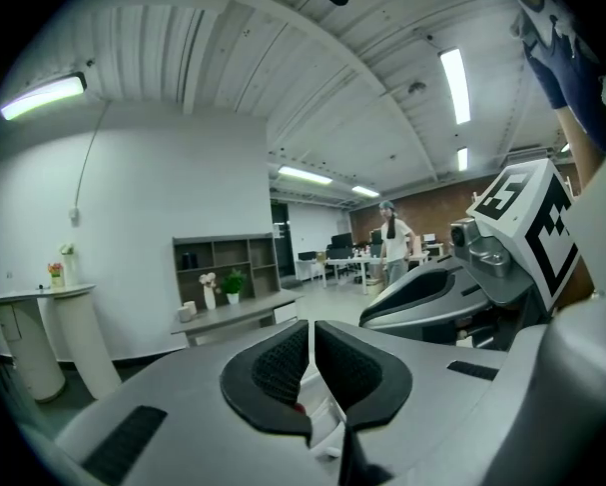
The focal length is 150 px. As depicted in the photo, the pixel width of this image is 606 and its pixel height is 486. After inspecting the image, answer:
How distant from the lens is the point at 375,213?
4837 millimetres

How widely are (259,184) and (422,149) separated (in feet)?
10.305

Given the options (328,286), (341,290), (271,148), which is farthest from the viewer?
(328,286)

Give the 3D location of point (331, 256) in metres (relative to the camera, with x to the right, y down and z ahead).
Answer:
(0.707, 0.329, 3.618)

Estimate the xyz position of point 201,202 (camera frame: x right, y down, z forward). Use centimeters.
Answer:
(-94.0, -37.6, 122.9)

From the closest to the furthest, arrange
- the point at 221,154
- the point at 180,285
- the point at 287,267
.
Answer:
the point at 180,285 → the point at 221,154 → the point at 287,267

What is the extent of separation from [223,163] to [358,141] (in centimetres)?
234.2

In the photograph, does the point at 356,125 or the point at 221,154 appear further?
the point at 356,125

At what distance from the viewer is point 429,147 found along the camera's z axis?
2.239 metres

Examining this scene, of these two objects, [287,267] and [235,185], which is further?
[287,267]

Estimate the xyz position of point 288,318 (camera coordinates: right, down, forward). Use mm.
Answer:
(-128, 625, 1164)

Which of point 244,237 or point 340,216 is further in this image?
point 340,216

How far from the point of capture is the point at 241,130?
4.926 feet

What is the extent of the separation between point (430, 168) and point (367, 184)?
1.883 metres

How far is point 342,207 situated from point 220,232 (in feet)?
16.039

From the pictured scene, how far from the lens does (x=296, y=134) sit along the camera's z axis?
7.016ft

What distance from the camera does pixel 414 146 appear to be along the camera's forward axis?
7.664 ft

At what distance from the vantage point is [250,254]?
134.8 cm

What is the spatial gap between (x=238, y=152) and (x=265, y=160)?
13.04 inches

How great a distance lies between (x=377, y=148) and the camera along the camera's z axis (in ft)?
8.378

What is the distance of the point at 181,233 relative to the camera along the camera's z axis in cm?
110.4

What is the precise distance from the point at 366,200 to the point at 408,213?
152.6 cm

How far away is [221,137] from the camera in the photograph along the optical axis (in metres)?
1.360
